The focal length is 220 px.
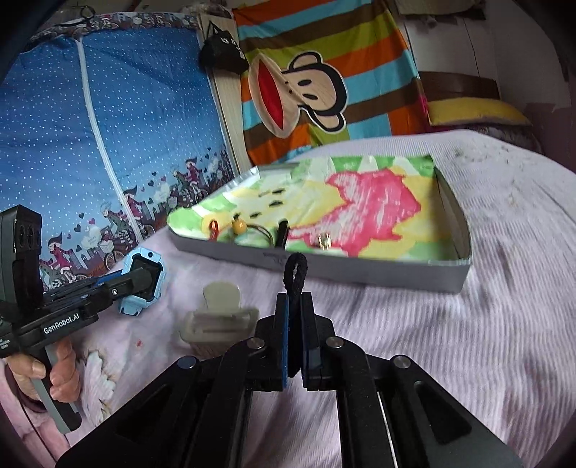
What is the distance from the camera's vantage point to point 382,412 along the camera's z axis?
0.044 meters

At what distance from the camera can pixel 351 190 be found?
322 mm

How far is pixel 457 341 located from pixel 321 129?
4.618ft

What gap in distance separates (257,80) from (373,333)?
1671 mm

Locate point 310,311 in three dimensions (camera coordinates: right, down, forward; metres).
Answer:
(0.010, 0.033, 0.103)

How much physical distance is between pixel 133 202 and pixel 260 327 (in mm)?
915

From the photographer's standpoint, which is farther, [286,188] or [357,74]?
[357,74]

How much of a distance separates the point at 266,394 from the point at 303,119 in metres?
1.424

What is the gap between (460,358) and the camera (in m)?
0.093

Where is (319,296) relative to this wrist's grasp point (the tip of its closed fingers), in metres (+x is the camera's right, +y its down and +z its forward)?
(0.025, 0.011, 0.060)

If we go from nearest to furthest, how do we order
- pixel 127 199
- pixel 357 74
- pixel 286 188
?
pixel 286 188 → pixel 127 199 → pixel 357 74

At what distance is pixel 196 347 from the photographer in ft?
0.449

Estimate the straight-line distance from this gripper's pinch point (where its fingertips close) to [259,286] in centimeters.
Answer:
8.9

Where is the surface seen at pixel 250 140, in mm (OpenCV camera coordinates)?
(-273, -714, 1416)

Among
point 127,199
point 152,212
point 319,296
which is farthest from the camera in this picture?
point 152,212

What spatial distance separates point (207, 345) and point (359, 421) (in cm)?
12.2

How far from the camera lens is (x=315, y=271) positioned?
18.8 centimetres

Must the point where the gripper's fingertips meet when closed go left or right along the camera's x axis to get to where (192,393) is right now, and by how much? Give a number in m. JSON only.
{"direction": "left", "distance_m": 0.033}

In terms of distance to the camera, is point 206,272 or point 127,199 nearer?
point 206,272

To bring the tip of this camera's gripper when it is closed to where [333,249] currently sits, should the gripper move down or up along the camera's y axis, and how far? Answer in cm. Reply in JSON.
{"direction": "up", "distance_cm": 3.0}

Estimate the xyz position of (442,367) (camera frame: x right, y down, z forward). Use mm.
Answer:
(94, 76, 95)

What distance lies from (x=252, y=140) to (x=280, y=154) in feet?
0.841

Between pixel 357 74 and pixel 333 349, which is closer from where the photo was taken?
pixel 333 349

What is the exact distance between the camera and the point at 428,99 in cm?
106.9

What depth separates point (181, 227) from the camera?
11.42 inches

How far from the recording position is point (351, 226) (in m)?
0.245

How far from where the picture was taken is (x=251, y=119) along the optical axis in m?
1.355
